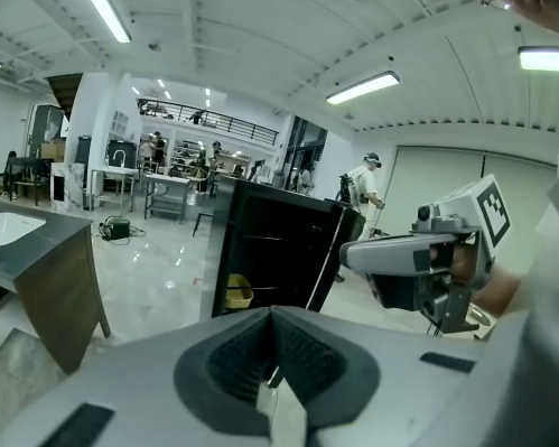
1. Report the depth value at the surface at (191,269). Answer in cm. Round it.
Around 170 cm
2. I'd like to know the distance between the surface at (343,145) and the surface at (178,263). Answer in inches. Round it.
Around 184 in
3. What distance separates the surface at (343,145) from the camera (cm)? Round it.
Around 428 cm
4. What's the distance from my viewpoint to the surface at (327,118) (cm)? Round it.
Around 352 cm
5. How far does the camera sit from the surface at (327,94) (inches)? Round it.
Around 104 in
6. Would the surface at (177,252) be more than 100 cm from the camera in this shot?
Yes
